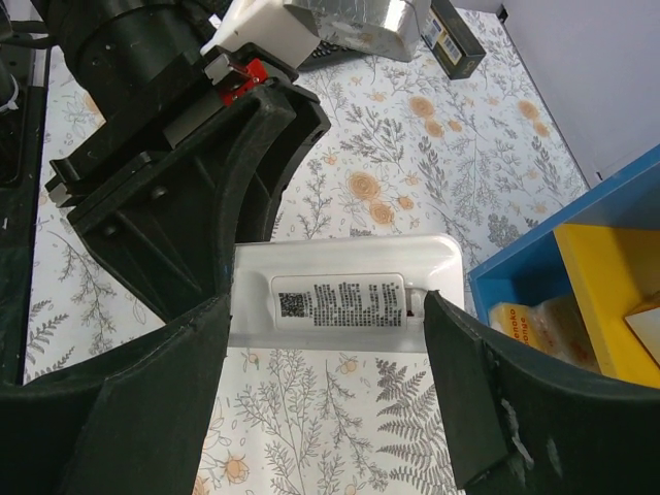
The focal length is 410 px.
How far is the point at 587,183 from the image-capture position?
2.068 feet

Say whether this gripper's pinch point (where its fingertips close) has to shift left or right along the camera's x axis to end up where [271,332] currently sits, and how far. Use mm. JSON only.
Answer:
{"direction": "left", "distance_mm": 24}

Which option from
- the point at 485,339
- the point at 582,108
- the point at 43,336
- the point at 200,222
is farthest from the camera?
the point at 582,108

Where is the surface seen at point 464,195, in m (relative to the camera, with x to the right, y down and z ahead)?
(0.175, -0.074, 0.527)

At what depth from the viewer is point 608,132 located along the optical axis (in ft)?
1.979

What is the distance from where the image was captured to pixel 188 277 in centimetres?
16.8

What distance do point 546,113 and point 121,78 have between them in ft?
2.245

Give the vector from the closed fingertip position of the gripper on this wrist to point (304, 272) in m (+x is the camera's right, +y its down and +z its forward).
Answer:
(-0.009, -0.011, 0.018)

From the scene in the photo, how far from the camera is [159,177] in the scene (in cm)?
14.8

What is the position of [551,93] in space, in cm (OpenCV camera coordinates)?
(37.6, -27.0, 68.2)

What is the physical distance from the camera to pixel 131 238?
16.8 cm

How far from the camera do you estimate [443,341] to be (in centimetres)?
12.3

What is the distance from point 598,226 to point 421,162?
9.12 inches

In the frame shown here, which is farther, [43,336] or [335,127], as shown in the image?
[335,127]

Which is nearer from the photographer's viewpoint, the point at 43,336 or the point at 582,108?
the point at 43,336

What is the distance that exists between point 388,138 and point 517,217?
0.201m

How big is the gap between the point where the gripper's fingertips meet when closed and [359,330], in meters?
0.023

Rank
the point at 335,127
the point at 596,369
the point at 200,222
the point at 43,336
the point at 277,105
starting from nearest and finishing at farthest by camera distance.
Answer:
the point at 277,105 → the point at 200,222 → the point at 43,336 → the point at 596,369 → the point at 335,127

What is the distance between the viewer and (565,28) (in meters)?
0.657

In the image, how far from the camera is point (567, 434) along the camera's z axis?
59mm

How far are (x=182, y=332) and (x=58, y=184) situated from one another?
92 mm

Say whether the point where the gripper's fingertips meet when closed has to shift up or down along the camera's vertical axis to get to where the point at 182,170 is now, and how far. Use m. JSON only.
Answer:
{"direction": "up", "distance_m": 0.050}

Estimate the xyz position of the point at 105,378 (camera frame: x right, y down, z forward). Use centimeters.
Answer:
(-4.1, 2.3, 7.3)

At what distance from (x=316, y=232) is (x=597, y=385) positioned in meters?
0.381

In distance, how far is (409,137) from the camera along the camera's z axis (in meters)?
0.545

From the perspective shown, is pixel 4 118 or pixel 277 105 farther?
pixel 4 118

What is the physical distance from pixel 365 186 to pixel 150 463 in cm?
43.0
